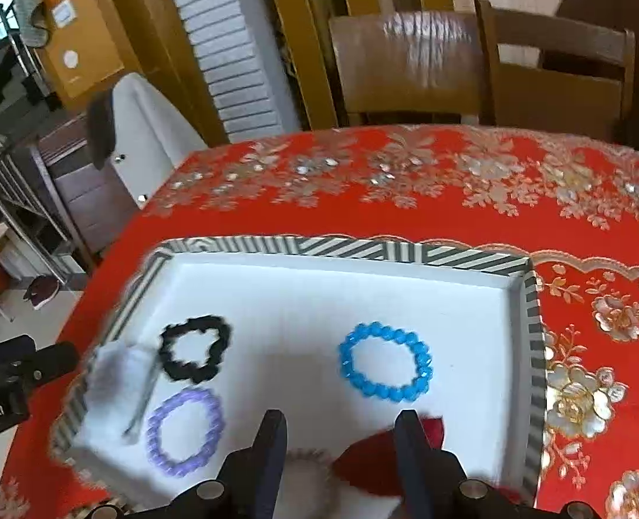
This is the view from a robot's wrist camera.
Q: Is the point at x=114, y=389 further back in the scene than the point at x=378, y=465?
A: Yep
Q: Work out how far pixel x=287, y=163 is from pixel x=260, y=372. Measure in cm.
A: About 30.4 cm
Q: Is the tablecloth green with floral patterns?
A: No, the tablecloth with floral patterns is red.
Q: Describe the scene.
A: A white tray with a striped rim sits on a table covered by a red cloth with gold floral decoration. Several bracelet-like rings and a red item lie in the tray, with dark gripper jaws reaching in from the bottom edge. Wooden chairs stand behind the table.
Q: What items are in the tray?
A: Black, purple, blue and pale bracelet-like rings, a red item, and a whitish translucent item.
